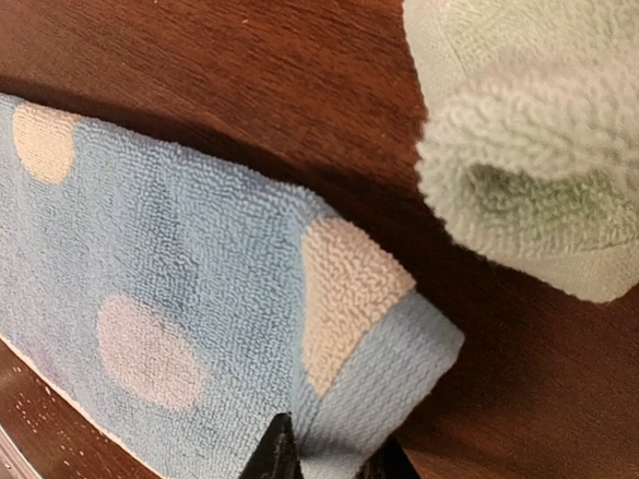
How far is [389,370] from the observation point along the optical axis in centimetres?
6.6

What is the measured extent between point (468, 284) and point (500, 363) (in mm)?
23

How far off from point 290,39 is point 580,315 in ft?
0.31

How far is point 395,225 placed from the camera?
0.08m

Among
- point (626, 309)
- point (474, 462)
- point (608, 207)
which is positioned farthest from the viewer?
point (474, 462)

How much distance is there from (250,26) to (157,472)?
0.17 metres

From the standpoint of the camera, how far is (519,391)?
78mm

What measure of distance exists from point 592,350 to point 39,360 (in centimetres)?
22.2

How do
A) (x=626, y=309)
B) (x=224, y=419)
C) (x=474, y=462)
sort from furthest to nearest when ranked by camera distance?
(x=224, y=419), (x=474, y=462), (x=626, y=309)

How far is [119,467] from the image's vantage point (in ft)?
0.50

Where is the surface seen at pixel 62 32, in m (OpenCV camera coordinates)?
(-0.103, -0.082, 0.106)

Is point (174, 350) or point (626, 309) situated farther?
point (174, 350)

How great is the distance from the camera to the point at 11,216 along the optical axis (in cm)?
12.9

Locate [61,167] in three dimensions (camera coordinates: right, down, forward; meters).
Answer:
(-0.091, -0.025, 0.107)

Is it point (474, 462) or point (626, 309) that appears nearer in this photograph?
point (626, 309)

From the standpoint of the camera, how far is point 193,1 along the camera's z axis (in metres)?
0.09

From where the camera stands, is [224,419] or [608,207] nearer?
[608,207]

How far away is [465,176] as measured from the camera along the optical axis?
0.04 m

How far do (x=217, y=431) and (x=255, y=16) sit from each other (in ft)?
0.41

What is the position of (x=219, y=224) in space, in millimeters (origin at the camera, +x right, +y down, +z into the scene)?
(-25, -4, 89)

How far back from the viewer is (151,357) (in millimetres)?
111

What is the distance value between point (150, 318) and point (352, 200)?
0.07m

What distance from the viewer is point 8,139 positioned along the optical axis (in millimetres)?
118
